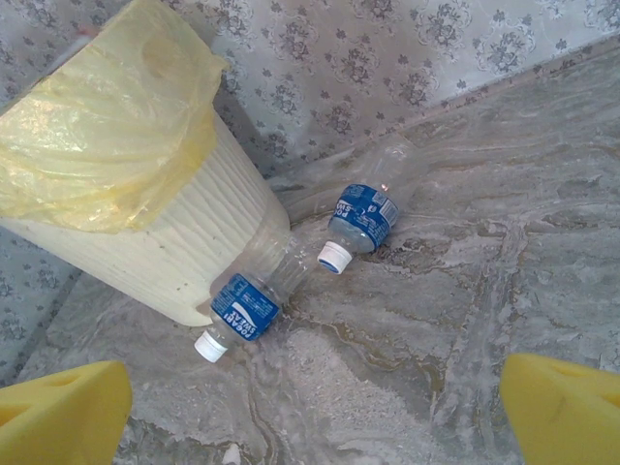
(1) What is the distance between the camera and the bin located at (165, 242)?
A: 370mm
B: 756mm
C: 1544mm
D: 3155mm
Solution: A
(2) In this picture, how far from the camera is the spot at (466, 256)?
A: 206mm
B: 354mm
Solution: B
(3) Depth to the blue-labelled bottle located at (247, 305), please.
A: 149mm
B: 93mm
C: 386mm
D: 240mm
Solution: C
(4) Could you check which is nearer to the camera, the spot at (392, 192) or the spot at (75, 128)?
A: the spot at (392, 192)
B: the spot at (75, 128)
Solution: B
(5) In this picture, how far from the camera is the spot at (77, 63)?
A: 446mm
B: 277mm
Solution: B
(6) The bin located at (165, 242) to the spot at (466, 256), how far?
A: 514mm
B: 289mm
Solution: B
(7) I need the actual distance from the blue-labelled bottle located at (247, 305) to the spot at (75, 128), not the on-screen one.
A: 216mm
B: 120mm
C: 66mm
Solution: A
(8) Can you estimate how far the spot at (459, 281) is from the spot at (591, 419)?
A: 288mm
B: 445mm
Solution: A
